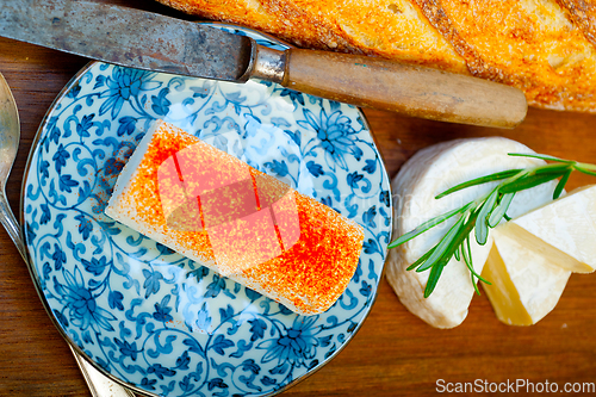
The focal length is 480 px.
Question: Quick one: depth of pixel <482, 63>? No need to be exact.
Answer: ~22 centimeters.

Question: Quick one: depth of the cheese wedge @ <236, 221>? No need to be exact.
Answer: ~19 centimeters.

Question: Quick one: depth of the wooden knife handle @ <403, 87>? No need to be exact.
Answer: ~21 centimeters.

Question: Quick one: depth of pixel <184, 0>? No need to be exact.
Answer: ~20 centimeters.

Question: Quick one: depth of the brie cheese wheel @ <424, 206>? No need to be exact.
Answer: ~22 centimeters.

